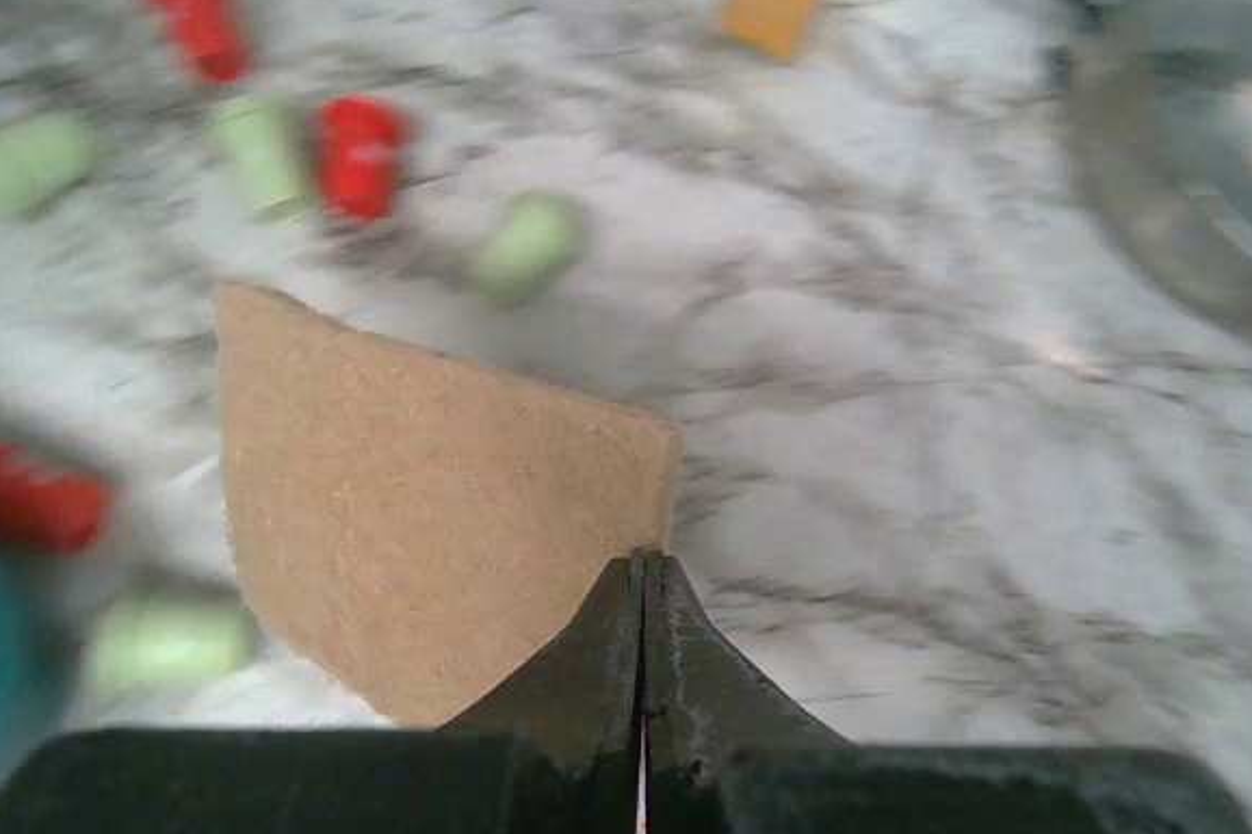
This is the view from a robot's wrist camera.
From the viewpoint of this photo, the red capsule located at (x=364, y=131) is thirteen inches away.
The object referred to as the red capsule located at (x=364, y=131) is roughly two inches long.
